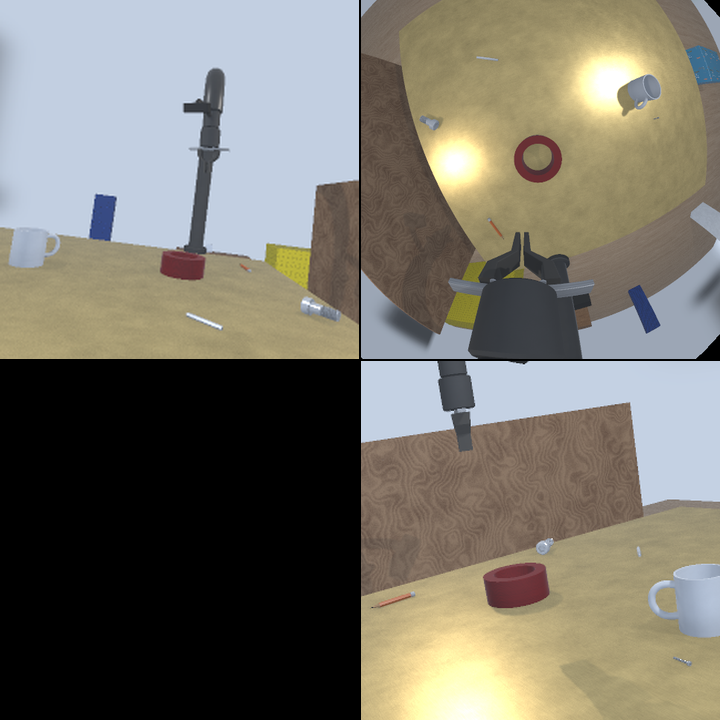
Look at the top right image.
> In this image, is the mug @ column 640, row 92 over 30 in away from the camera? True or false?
False.
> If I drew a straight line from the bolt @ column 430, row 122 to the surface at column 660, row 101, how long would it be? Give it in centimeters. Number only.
71.4
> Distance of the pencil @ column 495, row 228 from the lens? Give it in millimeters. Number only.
461
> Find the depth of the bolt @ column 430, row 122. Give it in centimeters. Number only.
32.8
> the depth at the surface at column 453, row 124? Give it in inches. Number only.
14.3
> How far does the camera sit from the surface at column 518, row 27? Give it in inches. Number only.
11.1
